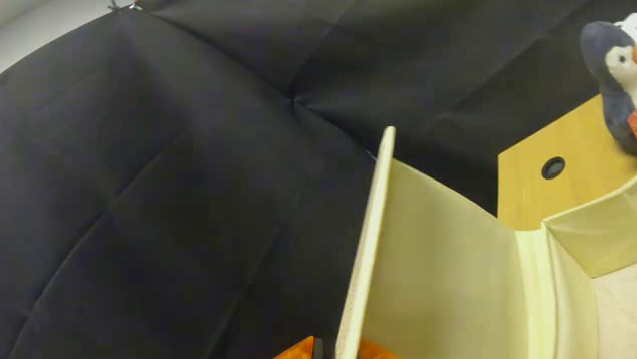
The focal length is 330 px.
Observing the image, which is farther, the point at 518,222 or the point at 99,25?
the point at 99,25

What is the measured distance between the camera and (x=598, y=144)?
1.448ft

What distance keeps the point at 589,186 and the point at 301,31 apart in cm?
75.7

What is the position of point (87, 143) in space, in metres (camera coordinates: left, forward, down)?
(0.496, 0.580, -0.101)

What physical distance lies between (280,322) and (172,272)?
9.09 inches

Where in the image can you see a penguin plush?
(628, 90)

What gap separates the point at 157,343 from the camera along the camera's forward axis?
1.474ft

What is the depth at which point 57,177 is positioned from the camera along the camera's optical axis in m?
0.512

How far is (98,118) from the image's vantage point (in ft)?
2.033

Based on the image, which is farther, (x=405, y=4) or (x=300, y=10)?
(x=300, y=10)

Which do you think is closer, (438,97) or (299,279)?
(299,279)

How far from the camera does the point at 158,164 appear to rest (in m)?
0.629

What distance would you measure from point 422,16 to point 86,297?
0.934 m

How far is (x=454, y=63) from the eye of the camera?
26.86 inches

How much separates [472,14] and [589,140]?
394 millimetres

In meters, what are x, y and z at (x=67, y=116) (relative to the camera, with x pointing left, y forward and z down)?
(0.578, 0.585, -0.183)

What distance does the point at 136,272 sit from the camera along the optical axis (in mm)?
502

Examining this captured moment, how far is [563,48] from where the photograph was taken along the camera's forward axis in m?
0.526
